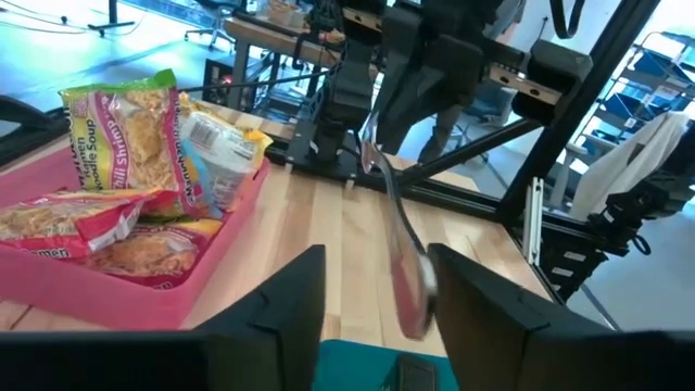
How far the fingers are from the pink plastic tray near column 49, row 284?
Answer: The pink plastic tray near column 49, row 284 is 276 mm away.
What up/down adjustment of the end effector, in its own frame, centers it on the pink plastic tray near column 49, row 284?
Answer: Go 91 mm down.
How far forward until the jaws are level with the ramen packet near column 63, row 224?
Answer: 121 mm.
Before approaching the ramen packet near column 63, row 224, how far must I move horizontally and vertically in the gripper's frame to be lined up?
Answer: Move the gripper 207 mm left and 43 mm down.
